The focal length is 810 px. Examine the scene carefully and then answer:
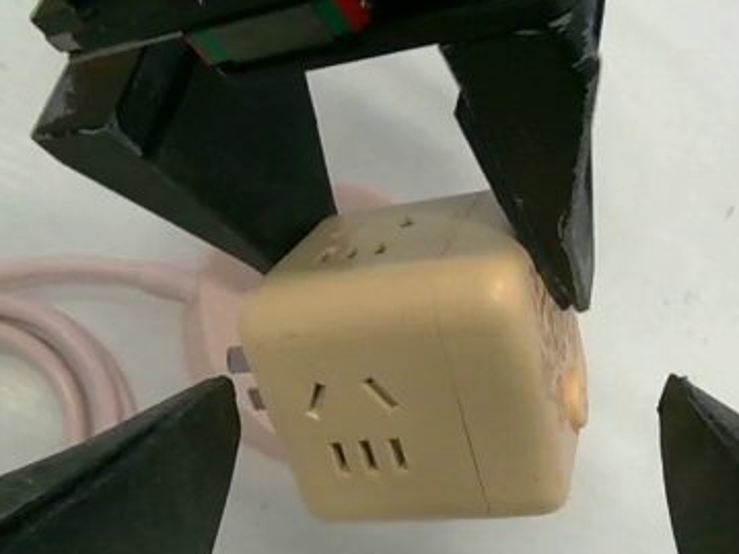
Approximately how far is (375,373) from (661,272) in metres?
0.279

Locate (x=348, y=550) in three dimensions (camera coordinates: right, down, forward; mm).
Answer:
(-7, 99, 293)

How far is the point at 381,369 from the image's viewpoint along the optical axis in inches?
6.00

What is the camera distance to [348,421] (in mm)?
160

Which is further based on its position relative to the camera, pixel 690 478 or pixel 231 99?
pixel 231 99

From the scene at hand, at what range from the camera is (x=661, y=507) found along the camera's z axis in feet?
1.137

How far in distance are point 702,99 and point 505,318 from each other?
1.184 ft

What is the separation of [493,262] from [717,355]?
0.951ft

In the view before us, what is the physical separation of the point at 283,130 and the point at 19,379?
141 millimetres

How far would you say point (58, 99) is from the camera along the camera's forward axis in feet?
0.542

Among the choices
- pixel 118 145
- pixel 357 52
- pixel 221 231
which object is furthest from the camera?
pixel 221 231

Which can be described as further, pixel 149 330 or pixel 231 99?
pixel 149 330

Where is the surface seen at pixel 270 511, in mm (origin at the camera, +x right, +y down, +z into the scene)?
(-34, 82, 288)

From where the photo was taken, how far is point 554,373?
0.519 feet

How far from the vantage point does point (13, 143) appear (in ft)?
0.982

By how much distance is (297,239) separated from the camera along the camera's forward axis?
19.3cm

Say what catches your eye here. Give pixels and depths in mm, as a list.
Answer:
- cube [418,363]: 149 mm

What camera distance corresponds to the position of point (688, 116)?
0.434 metres
